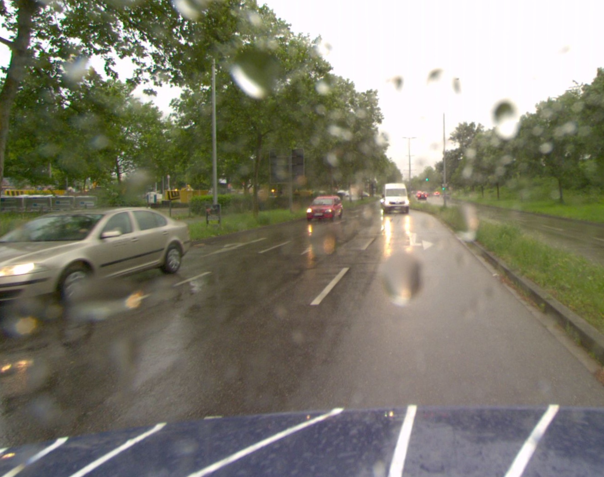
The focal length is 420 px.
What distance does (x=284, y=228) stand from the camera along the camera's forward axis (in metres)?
22.8

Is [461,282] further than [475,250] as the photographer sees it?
No

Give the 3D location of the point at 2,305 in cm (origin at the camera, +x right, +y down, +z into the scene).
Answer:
(-372, 82, 690)

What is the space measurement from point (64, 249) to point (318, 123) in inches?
838

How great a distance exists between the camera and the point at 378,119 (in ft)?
157

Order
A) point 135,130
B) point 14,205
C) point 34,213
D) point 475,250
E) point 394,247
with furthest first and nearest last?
point 135,130
point 14,205
point 34,213
point 394,247
point 475,250

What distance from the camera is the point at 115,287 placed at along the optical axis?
8465mm

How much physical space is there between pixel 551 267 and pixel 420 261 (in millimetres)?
3652

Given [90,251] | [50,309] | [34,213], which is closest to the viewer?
[50,309]

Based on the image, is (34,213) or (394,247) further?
(34,213)

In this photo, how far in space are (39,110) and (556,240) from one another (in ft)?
52.8

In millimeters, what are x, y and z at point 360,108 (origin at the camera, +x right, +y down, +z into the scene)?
(6883, -14842, 46851)

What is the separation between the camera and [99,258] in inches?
316

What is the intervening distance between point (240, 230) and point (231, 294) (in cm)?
1199

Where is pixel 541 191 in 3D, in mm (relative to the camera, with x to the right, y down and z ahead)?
(32099, -6033, 49979)

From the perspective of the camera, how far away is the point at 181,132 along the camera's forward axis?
27763mm

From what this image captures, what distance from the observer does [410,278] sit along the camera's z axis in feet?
26.1

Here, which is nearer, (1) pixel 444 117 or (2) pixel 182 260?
(2) pixel 182 260

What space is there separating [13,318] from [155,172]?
46.4 metres

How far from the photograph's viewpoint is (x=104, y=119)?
14.9 m

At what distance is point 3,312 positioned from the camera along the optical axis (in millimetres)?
6928

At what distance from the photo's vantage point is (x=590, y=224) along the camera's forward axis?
1962 centimetres

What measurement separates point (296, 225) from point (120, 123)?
12.0 m
